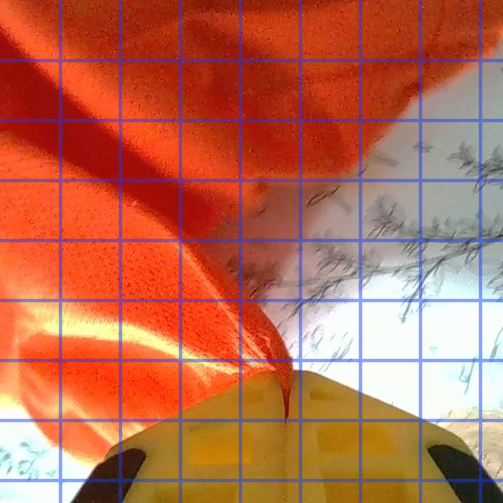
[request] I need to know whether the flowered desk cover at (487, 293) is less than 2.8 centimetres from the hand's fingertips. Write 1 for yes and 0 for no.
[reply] 0
